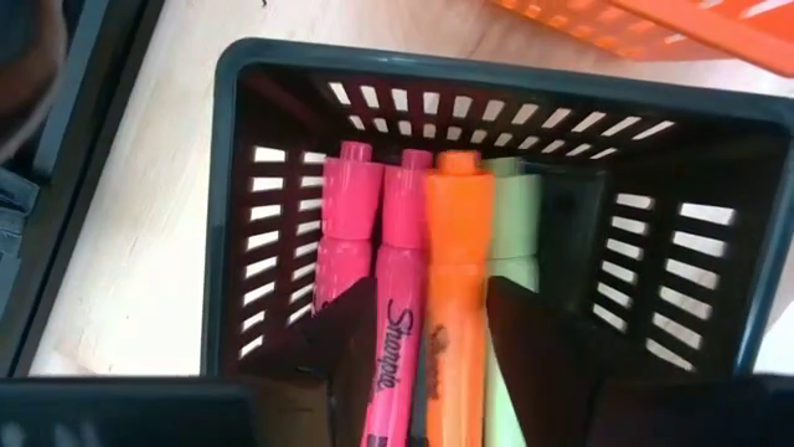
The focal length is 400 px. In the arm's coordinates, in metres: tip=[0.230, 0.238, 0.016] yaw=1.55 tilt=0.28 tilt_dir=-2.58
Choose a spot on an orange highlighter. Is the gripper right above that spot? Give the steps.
Orange highlighter: at (455, 266)
Going straight down, the gripper lands at: (436, 297)
Offset right in the image ≈ 0.005 m
Offset up in the image ≈ 0.010 m
Image right, in the arm's axes = (cos(yaw), sin(yaw)) = (cos(1.55), sin(1.55)) = (0.021, 1.000)
Image up, in the arm's axes = (-sin(yaw), cos(yaw)) = (-1.000, 0.021)
Move = offset right * image right + offset up * image up = 0.005 * (0.021, 1.000) + 0.010 * (-1.000, 0.021) = (-0.010, 0.005) m
New position = tip + move = (0.230, 0.238) + (-0.010, 0.005) = (0.220, 0.243) m
Length of the move = sqrt((-0.010)^2 + 0.005^2) = 0.011 m
Lined up (within 0.02 m)? 0.011 < 0.02, so yes
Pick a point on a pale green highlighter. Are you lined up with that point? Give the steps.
Pale green highlighter: at (515, 224)
Going straight down, the gripper lands at: (436, 297)
Offset right in the image ≈ 0.020 m
Offset up in the image ≈ 0.019 m
Image right, in the arm's axes = (cos(yaw), sin(yaw)) = (cos(1.55), sin(1.55)) = (0.021, 1.000)
Image up, in the arm's axes = (-sin(yaw), cos(yaw)) = (-1.000, 0.021)
Move = offset right * image right + offset up * image up = 0.020 * (0.021, 1.000) + 0.019 * (-1.000, 0.021) = (-0.019, 0.020) m
New position = tip + move = (0.230, 0.238) + (-0.019, 0.020) = (0.211, 0.258) m
Length of the move = sqrt((-0.019)^2 + 0.020^2) = 0.028 m
Lined up (within 0.02 m)? 0.028 >= 0.02, so no
